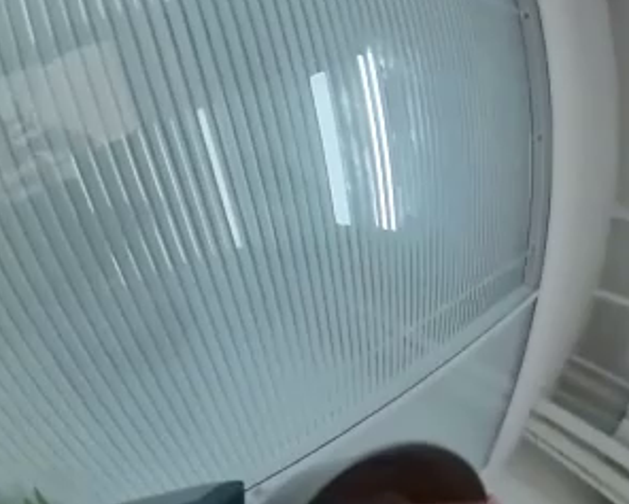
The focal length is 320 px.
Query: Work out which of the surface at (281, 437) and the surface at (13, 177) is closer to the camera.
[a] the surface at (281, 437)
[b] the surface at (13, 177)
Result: [b]
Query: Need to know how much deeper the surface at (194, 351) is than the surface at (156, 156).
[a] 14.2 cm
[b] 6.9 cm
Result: [b]
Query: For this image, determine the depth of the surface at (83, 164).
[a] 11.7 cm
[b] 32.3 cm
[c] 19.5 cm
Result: [b]
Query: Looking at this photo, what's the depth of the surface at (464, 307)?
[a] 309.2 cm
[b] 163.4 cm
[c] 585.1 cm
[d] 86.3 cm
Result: [d]
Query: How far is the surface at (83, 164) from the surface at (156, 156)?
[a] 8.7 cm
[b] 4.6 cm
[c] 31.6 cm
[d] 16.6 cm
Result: [a]
